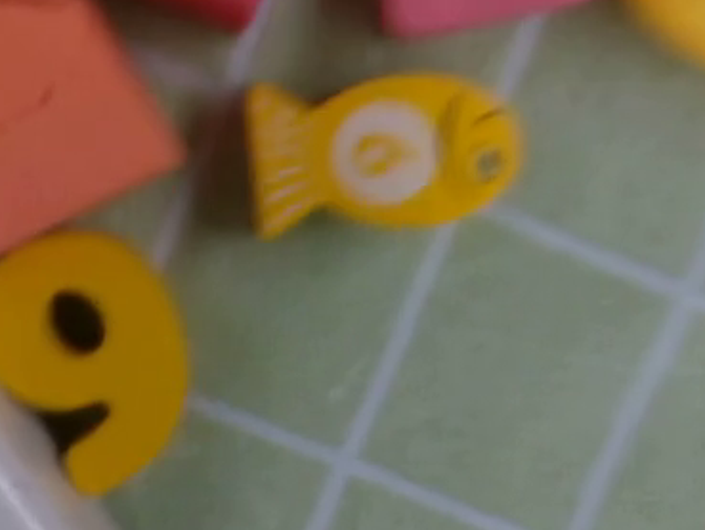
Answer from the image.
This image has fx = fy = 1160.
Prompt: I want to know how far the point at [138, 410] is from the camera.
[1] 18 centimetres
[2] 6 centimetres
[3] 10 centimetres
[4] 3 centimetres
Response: 1

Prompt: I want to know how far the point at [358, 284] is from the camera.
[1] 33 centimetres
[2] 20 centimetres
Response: 2

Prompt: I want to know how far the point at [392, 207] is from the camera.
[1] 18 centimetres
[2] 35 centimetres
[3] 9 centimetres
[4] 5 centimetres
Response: 1

